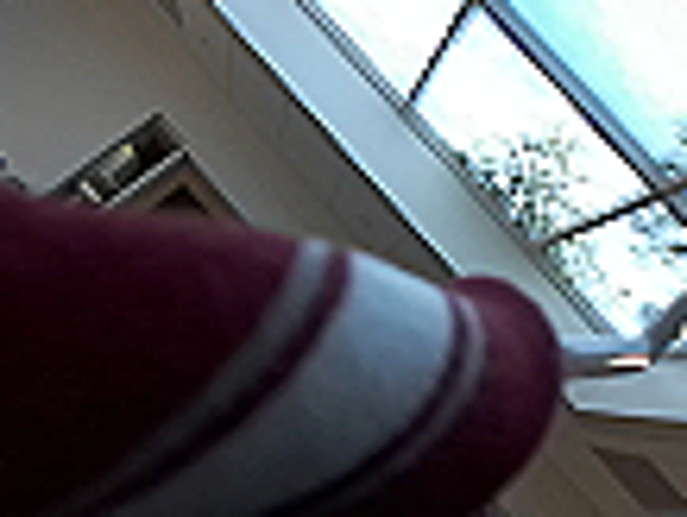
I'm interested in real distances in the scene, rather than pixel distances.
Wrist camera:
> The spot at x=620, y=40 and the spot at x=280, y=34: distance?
About 4.7 ft, straight-line.
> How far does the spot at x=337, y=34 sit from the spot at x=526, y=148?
~3.4 ft
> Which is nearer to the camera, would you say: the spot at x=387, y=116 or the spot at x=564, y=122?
The nearer one is the spot at x=564, y=122.
